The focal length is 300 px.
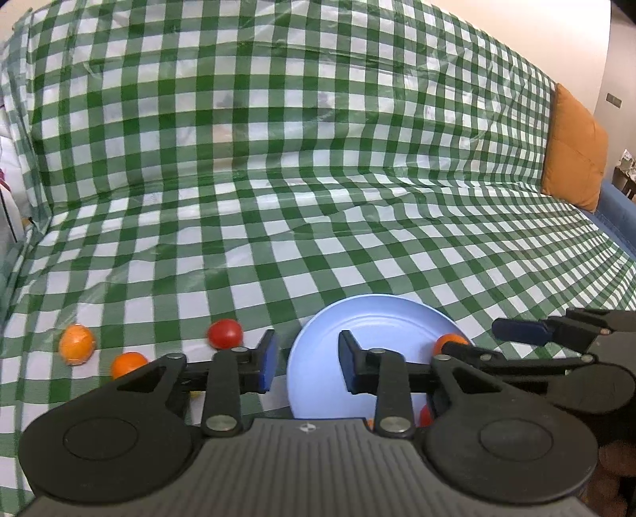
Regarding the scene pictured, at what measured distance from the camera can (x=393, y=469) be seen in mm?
45

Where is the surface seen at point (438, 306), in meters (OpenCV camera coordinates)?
(0.163, 0.053, 0.351)

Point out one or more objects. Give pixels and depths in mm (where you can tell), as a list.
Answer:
- orange cushion (574, 147)
- red tomato (225, 333): 265 mm

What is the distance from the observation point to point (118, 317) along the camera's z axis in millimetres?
264

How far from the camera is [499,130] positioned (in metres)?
0.632

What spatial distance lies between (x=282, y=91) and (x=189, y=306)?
38.1 cm

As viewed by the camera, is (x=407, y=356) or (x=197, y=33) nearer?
(x=407, y=356)

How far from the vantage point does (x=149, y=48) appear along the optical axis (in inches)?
12.61

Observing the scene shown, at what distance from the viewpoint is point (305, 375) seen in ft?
0.812

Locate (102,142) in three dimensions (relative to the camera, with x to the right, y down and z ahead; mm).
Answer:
(-337, -198, 363)

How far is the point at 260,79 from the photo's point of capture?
418mm

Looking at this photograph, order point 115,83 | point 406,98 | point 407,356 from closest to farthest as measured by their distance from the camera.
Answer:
point 407,356 → point 115,83 → point 406,98

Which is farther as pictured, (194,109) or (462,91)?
(462,91)

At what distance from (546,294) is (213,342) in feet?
1.673

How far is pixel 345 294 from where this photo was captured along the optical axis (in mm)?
339

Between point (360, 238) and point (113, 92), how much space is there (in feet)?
1.492

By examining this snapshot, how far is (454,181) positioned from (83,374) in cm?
78.9

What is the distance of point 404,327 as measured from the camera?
1.005ft
